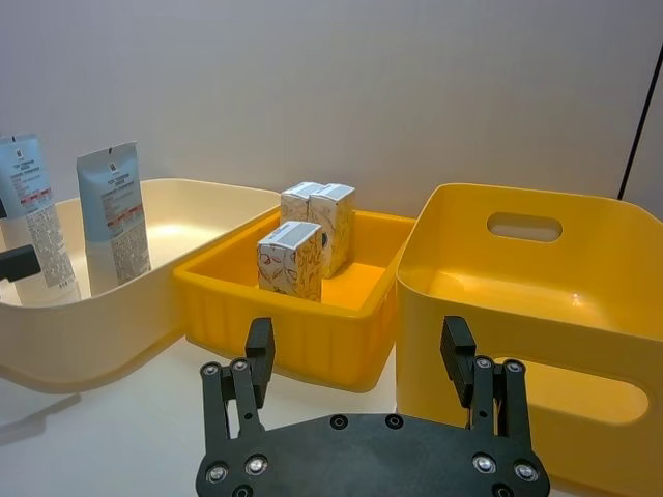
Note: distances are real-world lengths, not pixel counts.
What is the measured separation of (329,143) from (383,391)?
32.2cm

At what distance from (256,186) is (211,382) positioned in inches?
18.46

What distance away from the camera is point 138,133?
62.4 cm

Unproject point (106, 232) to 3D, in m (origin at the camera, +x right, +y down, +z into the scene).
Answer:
(-0.182, -0.013, 0.323)

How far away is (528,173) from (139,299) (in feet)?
1.362

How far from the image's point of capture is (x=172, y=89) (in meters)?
0.575

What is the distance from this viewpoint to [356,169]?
523mm

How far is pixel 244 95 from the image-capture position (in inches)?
21.28

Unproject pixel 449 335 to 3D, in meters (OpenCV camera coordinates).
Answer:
(0.046, 0.035, 0.162)

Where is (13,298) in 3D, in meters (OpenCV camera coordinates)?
(-0.307, 0.048, 0.388)

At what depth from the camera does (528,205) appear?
453 millimetres

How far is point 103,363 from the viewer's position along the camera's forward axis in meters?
0.319

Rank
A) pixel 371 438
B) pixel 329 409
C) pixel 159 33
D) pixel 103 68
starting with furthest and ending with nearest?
1. pixel 103 68
2. pixel 159 33
3. pixel 329 409
4. pixel 371 438

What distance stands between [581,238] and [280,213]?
0.347 meters

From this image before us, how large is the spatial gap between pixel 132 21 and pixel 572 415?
0.666m

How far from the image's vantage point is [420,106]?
1.536 feet

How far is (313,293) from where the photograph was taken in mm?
377

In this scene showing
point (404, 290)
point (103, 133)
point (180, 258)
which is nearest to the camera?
point (404, 290)

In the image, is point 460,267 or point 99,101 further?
point 99,101

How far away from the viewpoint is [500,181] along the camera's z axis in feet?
1.532

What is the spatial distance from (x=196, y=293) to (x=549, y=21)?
0.424 meters

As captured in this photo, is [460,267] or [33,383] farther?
[460,267]

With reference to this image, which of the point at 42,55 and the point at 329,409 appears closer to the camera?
the point at 329,409
